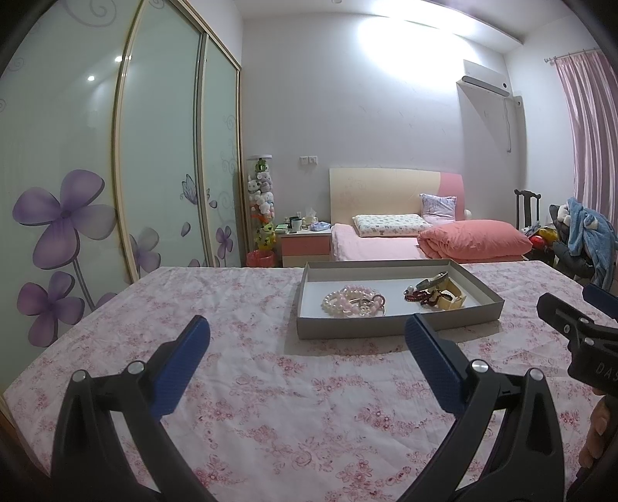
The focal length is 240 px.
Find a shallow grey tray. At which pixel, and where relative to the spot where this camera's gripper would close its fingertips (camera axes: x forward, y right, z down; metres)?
(398, 328), offset (0.158, 0.120, 0.068)

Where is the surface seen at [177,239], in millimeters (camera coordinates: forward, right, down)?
(1242, -772, -74)

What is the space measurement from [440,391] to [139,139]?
1281 mm

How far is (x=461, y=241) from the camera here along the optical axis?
1.131 metres

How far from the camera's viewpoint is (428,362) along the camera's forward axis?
0.266 feet

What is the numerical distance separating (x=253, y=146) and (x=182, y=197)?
1.205 meters

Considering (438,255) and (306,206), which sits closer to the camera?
(438,255)

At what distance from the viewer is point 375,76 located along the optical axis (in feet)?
6.325

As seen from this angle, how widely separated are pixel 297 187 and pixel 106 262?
1912 millimetres

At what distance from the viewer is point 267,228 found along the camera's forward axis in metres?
2.214

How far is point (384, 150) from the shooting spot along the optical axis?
7.099 feet

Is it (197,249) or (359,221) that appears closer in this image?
(197,249)

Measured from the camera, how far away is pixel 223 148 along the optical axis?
72.02 inches

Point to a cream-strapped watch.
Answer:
(448, 294)

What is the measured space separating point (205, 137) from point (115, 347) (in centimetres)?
165.1

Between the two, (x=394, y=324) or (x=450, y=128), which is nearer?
(x=394, y=324)

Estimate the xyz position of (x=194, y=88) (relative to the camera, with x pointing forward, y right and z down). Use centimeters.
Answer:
(123.4, -80.1, -114.8)

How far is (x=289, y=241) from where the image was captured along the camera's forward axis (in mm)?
2111

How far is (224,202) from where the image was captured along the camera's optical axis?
74.70 inches

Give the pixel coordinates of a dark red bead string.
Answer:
[419,296]
